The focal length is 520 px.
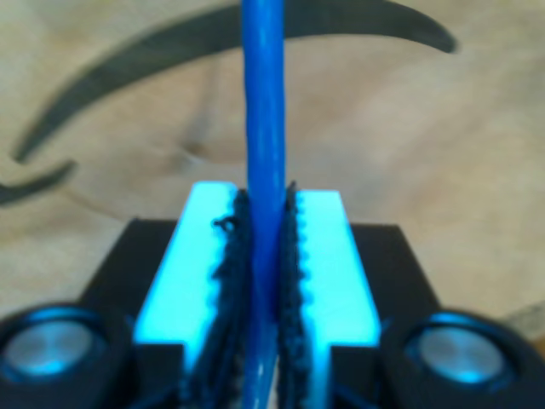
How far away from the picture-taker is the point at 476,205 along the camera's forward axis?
0.398 m

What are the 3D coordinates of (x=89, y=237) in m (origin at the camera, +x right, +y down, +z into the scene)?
(-0.120, 0.022, 0.332)

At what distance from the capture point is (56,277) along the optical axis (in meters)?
0.345

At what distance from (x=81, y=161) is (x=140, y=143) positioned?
1.38 inches

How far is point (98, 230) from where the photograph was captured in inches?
13.03

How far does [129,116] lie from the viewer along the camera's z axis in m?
0.290

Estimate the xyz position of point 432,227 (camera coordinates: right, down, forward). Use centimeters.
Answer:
(11.8, 1.9, 40.0)

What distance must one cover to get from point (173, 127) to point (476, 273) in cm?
28.9

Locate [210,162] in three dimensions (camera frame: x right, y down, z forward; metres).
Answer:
(-0.042, -0.025, 0.319)

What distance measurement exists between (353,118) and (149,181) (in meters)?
0.133

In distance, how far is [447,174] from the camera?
37.3cm

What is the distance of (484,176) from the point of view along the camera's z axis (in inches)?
15.03

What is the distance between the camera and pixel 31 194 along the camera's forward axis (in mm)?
304

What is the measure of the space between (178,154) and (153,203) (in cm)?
3.9

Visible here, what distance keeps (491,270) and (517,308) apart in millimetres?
70

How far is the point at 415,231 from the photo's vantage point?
40.0 cm

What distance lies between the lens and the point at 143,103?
288 millimetres

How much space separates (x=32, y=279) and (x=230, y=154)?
15.5 centimetres
